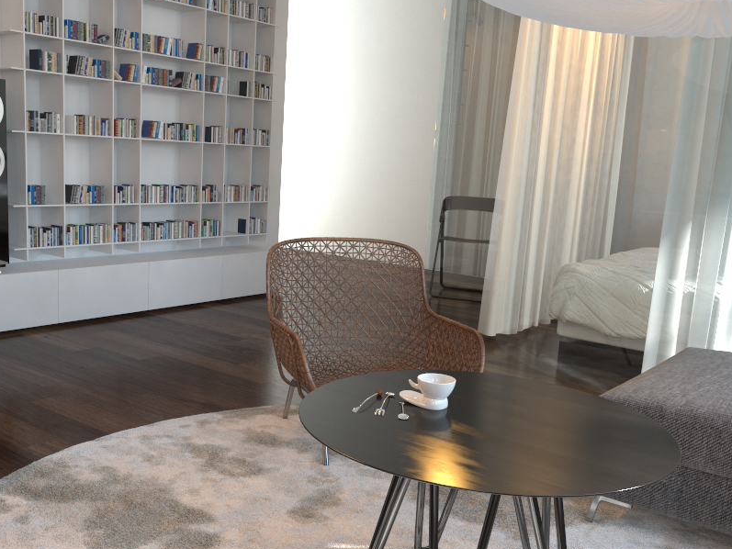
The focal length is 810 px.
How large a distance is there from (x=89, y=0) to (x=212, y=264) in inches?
70.1

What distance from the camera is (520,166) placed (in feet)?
12.2

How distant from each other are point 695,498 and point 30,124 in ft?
12.3

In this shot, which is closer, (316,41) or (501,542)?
(501,542)

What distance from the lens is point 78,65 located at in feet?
15.0

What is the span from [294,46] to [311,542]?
722 centimetres

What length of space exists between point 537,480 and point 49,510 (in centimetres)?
145

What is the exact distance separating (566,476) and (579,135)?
230 centimetres

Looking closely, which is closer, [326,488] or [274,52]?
[326,488]

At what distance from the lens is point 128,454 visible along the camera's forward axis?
8.87ft

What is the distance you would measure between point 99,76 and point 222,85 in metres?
1.00

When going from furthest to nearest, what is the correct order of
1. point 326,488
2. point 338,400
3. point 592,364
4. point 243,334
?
point 243,334 → point 592,364 → point 326,488 → point 338,400

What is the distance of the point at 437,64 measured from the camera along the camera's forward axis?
768cm

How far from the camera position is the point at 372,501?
246cm

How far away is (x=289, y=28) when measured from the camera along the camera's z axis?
8680 millimetres

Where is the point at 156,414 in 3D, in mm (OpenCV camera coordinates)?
(-829, 554, 3158)

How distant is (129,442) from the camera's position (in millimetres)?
2806

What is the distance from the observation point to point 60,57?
4.49m

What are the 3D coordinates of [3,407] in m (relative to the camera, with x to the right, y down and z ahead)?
(-1.43, 0.52, 3.12)

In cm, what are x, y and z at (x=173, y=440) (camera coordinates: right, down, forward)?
(-69, 60, 287)

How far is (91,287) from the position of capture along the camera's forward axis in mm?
4667

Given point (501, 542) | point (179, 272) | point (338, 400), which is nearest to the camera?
point (338, 400)
